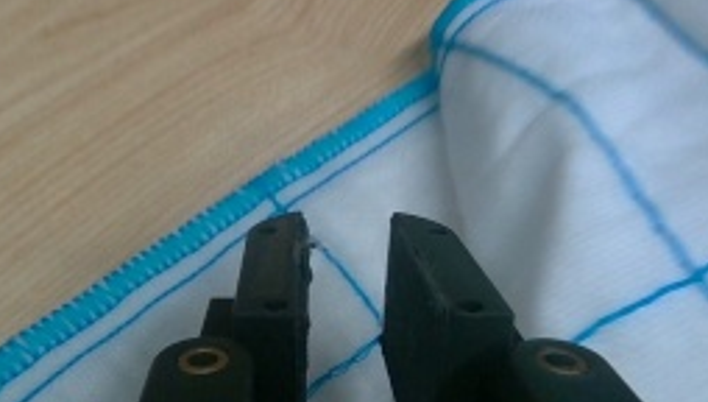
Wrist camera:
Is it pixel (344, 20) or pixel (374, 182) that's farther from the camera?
pixel (344, 20)
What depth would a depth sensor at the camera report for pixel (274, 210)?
~14.4 cm
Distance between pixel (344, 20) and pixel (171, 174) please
~6.9 cm
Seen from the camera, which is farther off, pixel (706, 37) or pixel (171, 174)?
pixel (706, 37)
